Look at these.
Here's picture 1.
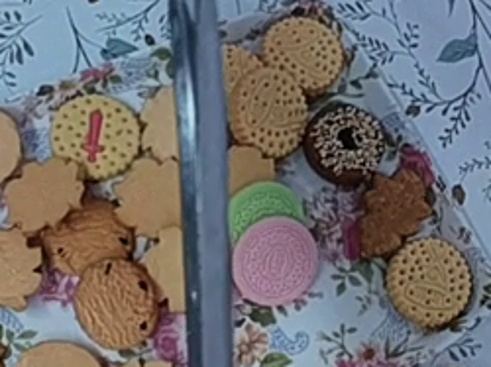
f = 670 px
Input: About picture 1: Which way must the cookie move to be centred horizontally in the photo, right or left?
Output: Right.
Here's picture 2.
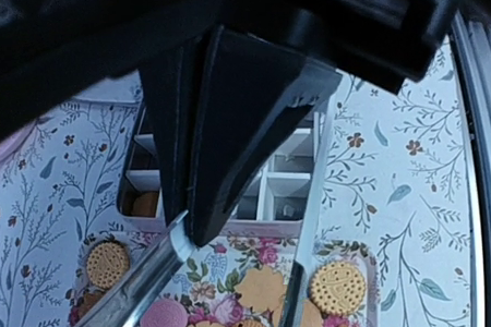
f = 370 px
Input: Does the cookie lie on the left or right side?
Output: Right.
